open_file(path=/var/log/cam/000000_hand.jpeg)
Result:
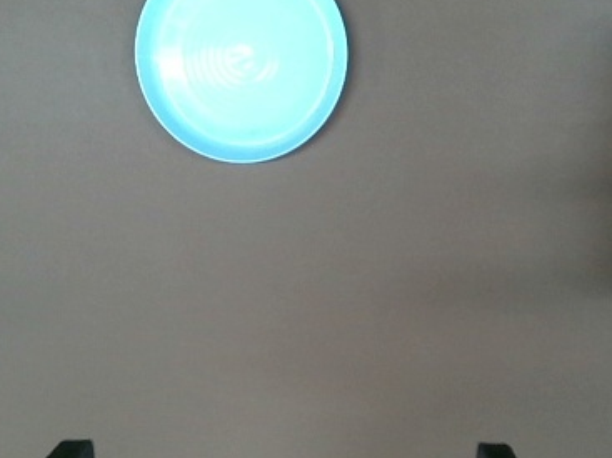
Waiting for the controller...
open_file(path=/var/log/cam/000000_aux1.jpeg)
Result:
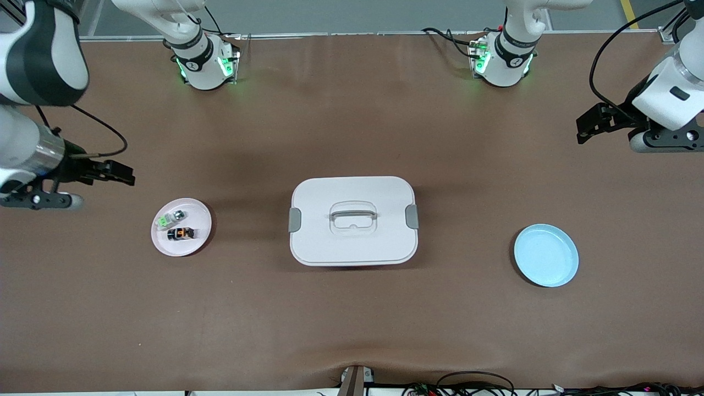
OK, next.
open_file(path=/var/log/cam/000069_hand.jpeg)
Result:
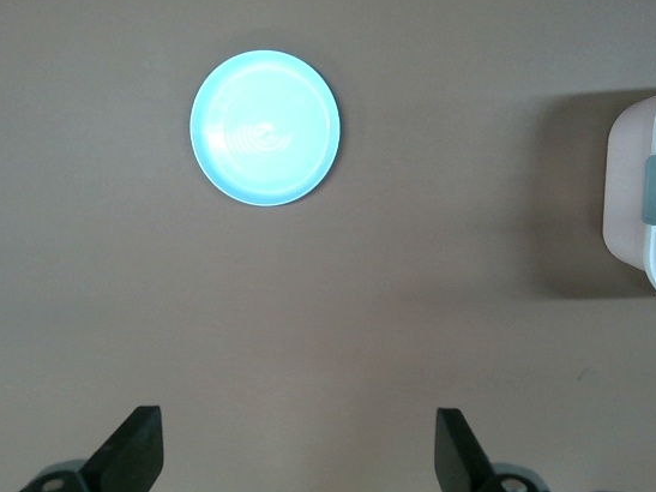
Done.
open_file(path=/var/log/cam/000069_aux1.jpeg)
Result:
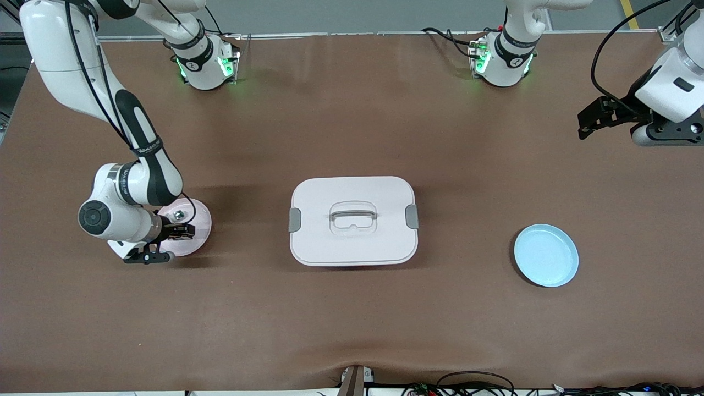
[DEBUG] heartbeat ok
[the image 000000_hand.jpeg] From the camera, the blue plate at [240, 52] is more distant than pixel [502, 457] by 43.3 cm.
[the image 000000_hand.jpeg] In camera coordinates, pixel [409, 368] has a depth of 61.8 cm.
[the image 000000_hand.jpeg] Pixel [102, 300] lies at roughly 63.1 cm from the camera.
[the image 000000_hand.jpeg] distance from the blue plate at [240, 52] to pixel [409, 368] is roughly 33.3 cm
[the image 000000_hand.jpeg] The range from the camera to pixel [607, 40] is 54.9 cm.
